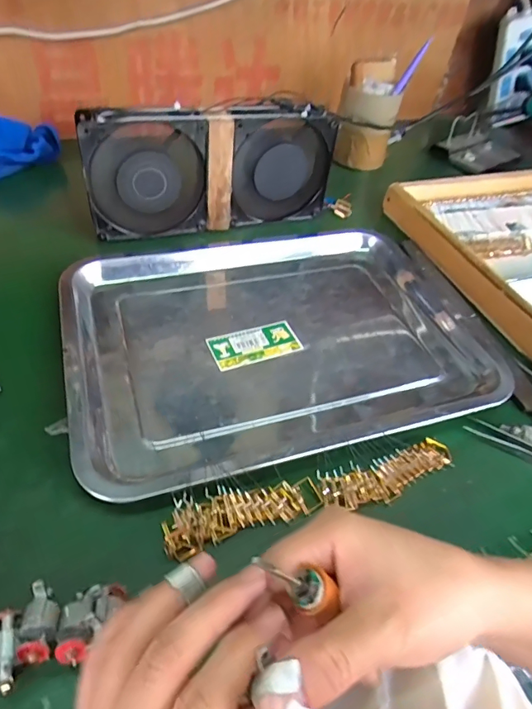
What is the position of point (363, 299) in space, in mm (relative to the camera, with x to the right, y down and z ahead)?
(99, -56, 475)

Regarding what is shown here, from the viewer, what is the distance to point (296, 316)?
0.44 metres

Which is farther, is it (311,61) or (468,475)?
(311,61)

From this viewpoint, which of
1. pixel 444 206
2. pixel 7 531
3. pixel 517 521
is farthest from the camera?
pixel 444 206

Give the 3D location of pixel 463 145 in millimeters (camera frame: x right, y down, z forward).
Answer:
(328, -348, 775)

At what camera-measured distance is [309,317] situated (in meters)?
0.45

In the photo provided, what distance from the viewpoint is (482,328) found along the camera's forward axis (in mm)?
446

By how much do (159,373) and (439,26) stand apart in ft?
2.52

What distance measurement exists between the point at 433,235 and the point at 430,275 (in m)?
0.05

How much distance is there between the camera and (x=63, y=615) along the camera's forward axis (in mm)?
238

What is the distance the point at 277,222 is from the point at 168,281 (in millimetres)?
176

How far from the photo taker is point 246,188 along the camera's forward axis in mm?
534

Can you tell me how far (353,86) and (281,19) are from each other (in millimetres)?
149

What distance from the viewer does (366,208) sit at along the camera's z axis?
0.76 m

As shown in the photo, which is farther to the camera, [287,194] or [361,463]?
[287,194]

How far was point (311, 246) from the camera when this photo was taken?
0.52 m

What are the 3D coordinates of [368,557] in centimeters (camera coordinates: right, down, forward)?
(4.1, 8.2, 18.8)

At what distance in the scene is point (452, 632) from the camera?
7.09 inches

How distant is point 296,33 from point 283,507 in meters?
0.69

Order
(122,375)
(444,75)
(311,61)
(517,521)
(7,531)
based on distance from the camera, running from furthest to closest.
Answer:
1. (444,75)
2. (311,61)
3. (122,375)
4. (517,521)
5. (7,531)

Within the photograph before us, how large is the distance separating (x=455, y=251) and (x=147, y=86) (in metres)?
0.48

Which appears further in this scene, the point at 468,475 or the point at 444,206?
the point at 444,206

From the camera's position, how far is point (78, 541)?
29.0 centimetres
